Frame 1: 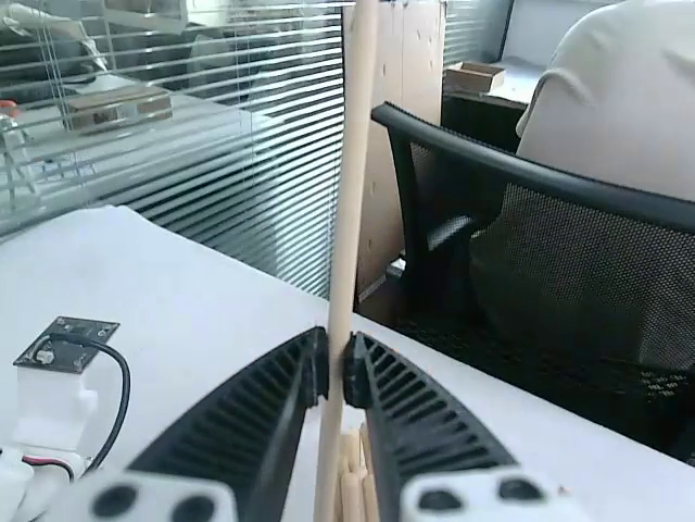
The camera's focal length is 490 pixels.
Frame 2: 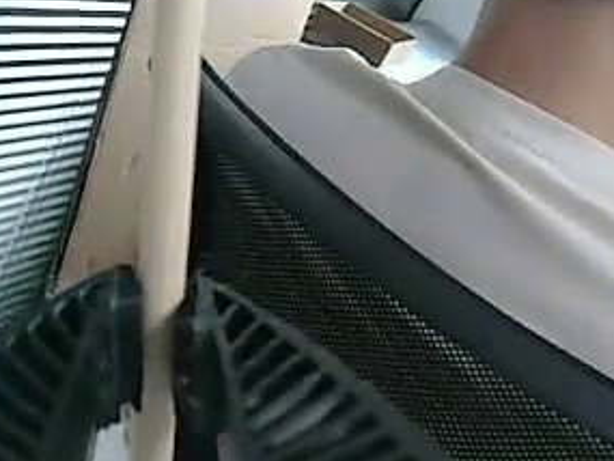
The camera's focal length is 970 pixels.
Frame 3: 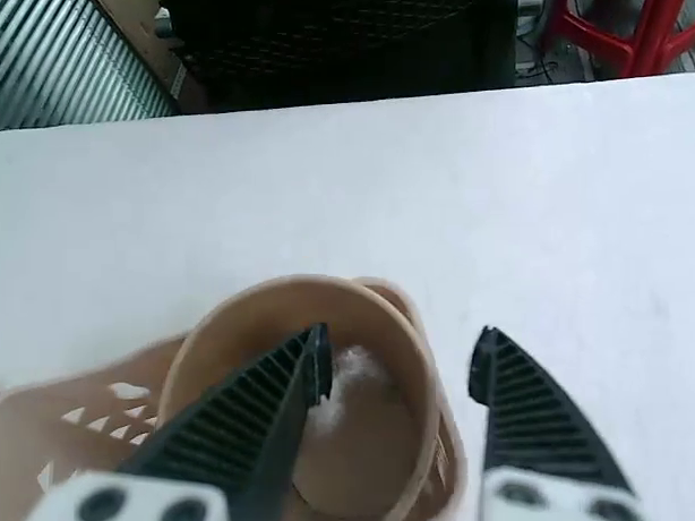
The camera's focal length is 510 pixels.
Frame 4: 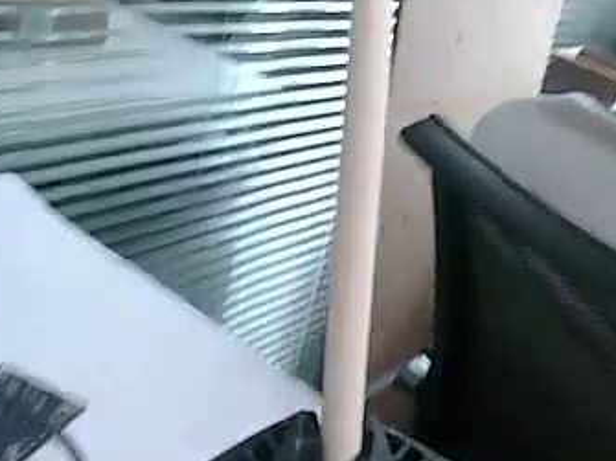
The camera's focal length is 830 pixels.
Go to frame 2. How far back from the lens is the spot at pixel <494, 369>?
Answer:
About 19.4in.
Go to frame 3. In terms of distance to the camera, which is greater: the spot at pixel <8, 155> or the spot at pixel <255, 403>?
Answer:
The spot at pixel <8, 155>.
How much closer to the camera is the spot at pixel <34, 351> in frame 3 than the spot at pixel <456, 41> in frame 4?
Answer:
29.7in.
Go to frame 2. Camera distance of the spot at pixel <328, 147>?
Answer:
About 22.7in.
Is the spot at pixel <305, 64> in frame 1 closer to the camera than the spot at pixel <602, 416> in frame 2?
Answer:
No.
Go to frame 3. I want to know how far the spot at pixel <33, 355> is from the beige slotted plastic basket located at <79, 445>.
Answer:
About 7.6in.
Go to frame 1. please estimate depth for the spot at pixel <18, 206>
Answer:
About 26.4in.
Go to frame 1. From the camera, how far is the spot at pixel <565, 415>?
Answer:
About 16.8in.
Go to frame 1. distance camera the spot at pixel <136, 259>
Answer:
About 22.7in.
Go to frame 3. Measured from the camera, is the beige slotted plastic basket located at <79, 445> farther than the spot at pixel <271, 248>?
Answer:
No.
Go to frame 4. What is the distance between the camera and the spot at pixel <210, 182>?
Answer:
About 40.5in.
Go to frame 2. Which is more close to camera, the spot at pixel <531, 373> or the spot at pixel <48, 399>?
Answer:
The spot at pixel <48, 399>.
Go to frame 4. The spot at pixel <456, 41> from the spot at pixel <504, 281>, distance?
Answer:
About 24.9in.
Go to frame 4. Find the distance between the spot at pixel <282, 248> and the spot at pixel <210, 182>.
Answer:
About 7.1in.
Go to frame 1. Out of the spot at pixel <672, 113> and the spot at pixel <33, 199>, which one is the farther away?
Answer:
The spot at pixel <33, 199>.
